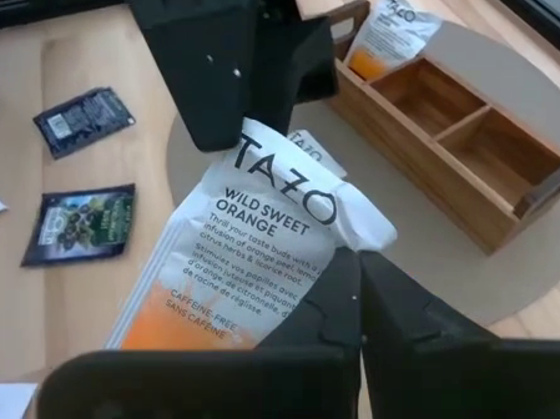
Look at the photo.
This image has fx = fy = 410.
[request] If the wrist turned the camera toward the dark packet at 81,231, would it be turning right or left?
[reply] Left.
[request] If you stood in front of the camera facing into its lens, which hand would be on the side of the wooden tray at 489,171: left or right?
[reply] Left.
